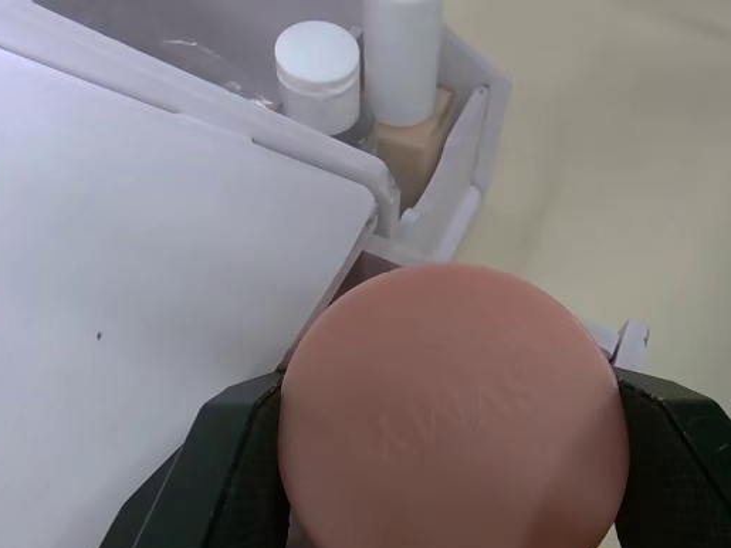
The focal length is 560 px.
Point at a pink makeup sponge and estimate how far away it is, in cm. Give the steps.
Location: (454, 432)
Opposite edges: (280, 439), (626, 439)
Size in pixels = 626 - 280 = 346 px
Real size ≈ 5.0 cm
Depth = focal length × real size / size in pixels = 560 × 5.0 / 346 = 8.1 cm
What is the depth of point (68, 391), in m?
0.103
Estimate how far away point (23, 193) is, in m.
0.126
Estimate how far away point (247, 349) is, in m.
0.108
